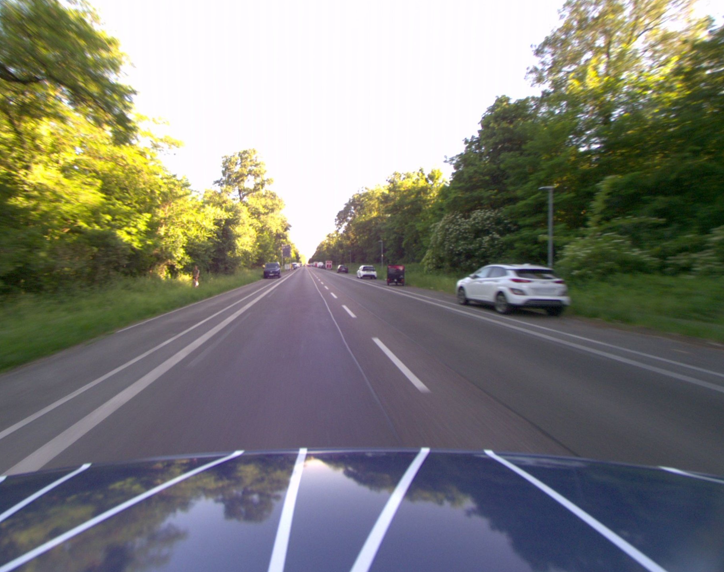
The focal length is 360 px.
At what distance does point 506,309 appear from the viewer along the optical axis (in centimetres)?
1171

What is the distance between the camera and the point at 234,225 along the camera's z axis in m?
41.5

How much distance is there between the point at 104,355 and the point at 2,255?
8.10 meters

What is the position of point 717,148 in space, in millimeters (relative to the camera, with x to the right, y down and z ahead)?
(17871, -7138, 21472)

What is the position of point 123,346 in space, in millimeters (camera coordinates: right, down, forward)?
(-5374, 1370, 7440)

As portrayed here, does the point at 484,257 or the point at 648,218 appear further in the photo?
the point at 484,257

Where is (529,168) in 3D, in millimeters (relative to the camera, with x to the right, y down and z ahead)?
(10769, -7796, 25596)

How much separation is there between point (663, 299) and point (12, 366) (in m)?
18.6

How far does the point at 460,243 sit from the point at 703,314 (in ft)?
52.3

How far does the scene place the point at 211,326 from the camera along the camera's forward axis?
9.83m

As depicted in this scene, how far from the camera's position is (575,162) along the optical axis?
2473 centimetres

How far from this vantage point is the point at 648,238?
2014cm

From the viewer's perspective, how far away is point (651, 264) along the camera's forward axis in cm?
1714

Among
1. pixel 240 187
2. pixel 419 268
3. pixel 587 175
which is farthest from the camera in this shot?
pixel 240 187

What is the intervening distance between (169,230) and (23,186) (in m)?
11.7

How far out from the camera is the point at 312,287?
24.4 metres

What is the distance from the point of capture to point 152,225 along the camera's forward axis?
2205 cm

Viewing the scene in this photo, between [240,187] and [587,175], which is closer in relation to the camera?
[587,175]

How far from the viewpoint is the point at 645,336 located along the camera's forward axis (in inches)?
394

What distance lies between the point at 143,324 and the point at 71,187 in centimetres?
1008

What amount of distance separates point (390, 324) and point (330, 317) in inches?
81.9

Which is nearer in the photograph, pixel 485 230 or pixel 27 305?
pixel 27 305

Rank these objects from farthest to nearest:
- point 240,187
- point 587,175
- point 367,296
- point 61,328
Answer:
point 240,187 > point 587,175 > point 367,296 > point 61,328
